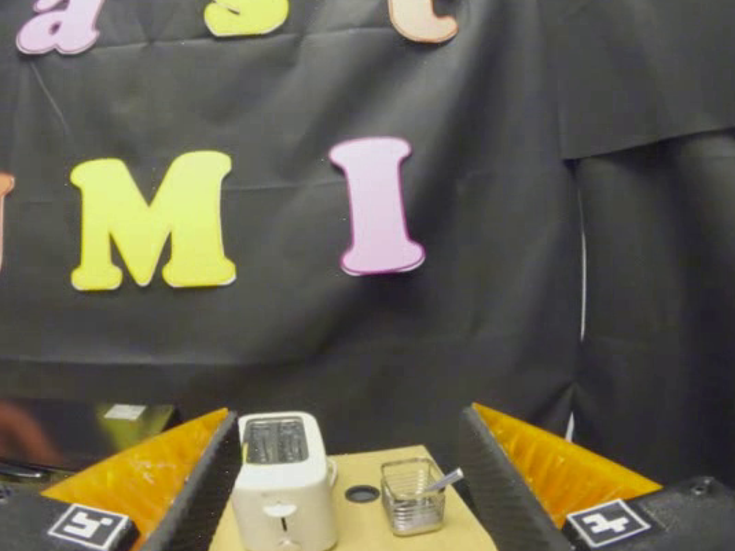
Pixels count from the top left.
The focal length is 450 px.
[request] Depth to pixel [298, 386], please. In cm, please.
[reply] 89.8 centimeters
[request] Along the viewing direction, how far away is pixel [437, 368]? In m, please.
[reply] 0.943 meters
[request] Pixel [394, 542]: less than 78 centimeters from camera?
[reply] yes
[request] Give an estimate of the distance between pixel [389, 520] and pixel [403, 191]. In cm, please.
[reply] 69.4 centimeters
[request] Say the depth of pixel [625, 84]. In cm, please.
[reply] 70.2 centimeters
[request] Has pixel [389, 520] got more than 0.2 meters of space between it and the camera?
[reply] yes
